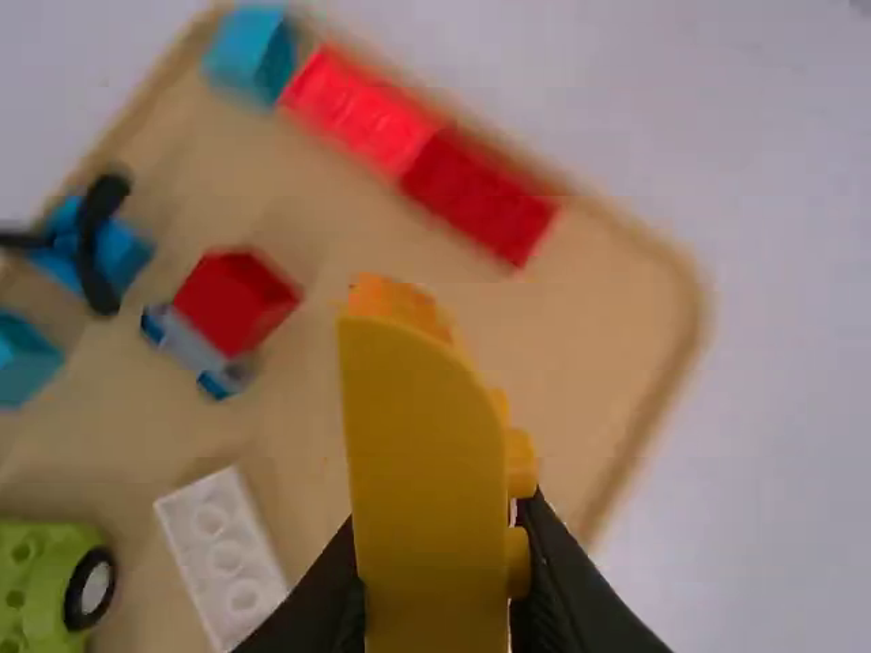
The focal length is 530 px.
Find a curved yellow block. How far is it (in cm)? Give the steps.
Position in the image: (415, 470)
Opposite edges: (350, 489), (506, 479)
Apparent size = √((506 − 350)² + (489 − 479)²) = 156 px
True size ≈ 2.0 cm
Distance from the camera = focal length × true size ÷ apparent size = 530 × 2.0 ÷ 156 = 6.8 cm
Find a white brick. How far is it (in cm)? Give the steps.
Position in the image: (221, 555)
Opposite edges: (183, 578), (267, 542)
Apparent size = √((267 − 183)² + (578 − 542)²) = 91 px
True size ≈ 3.4 cm
Distance from the camera = focal length × true size ÷ apparent size = 530 × 3.4 ÷ 91 = 19.8 cm
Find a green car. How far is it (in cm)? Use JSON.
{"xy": [41, 587], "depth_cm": 18.3}
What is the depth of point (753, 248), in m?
0.249
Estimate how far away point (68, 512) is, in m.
0.213
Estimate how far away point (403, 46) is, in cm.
24.7
